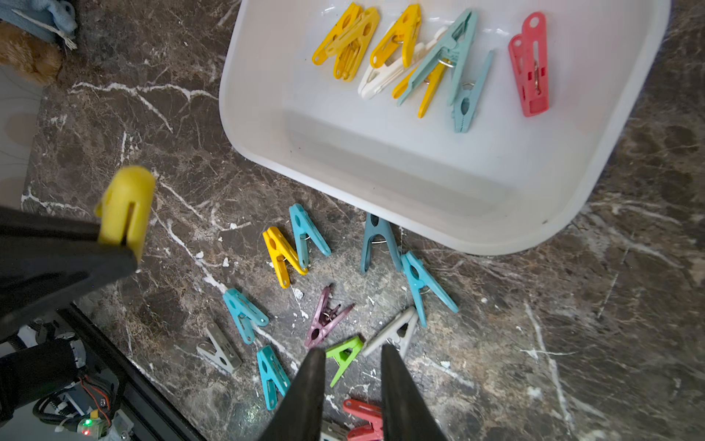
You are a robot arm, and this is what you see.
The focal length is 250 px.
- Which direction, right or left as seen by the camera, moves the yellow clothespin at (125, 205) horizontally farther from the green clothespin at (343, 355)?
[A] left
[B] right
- A
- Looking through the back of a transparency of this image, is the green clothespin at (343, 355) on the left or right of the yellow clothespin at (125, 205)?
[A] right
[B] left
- B
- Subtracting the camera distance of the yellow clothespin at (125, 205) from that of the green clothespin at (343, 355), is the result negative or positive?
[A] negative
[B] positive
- B
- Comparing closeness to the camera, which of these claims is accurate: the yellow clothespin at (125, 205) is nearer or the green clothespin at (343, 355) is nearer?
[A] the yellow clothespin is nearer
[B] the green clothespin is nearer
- A
